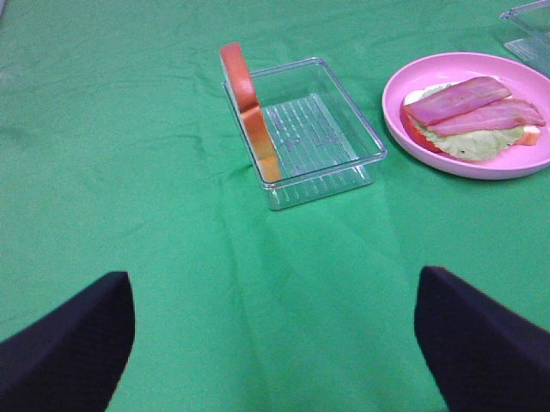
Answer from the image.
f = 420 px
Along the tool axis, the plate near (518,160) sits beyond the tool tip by 0.340 m.
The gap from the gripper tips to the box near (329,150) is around 0.394 m.
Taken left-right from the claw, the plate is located 0.272 m right.
